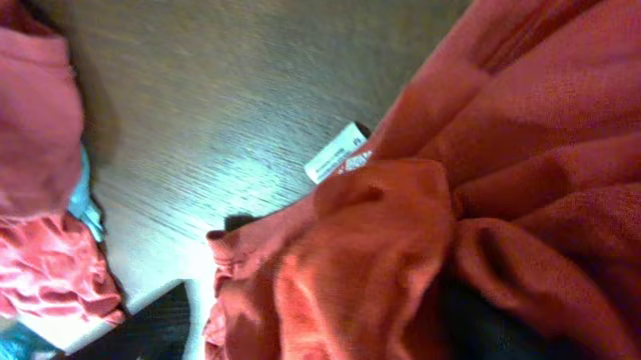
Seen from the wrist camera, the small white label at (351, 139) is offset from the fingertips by 1.3 centimeters to the right.
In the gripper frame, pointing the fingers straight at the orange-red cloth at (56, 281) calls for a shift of 23.9 centimeters to the left and 13.8 centimeters down.
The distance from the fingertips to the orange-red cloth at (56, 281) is 31.4 centimeters.
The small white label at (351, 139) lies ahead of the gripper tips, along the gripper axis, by 5.8 centimeters.
